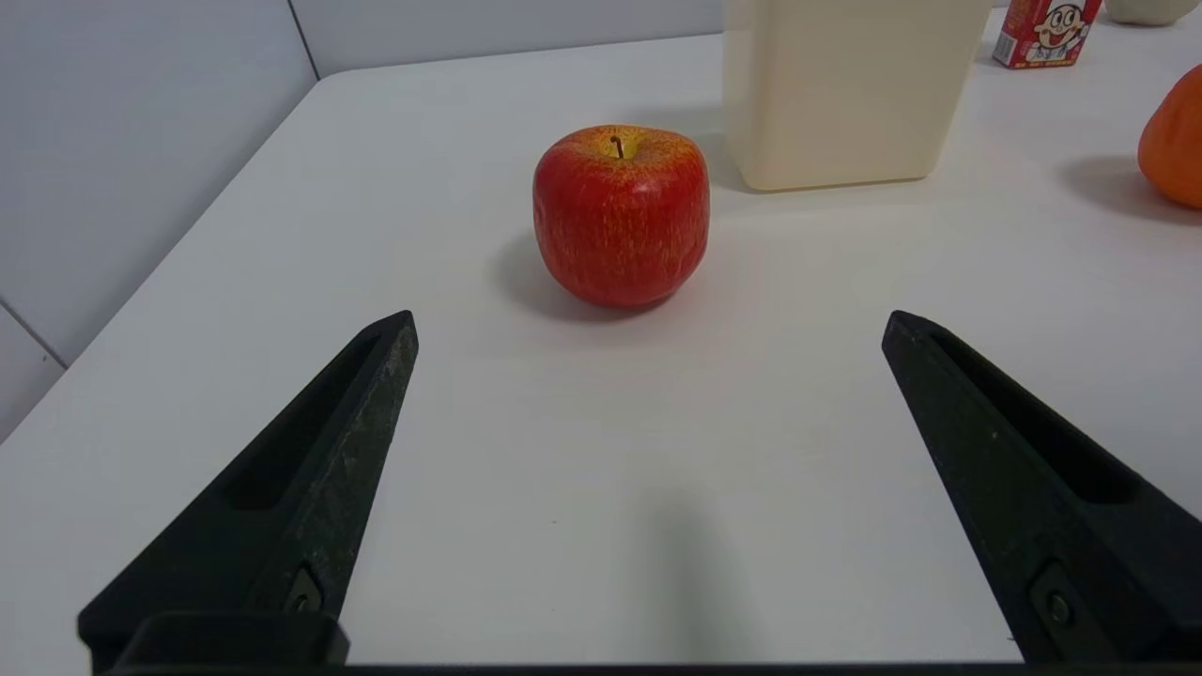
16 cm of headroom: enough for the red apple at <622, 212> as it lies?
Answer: Yes.
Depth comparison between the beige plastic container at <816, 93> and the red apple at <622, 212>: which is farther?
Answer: The beige plastic container.
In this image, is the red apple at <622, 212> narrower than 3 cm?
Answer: No.
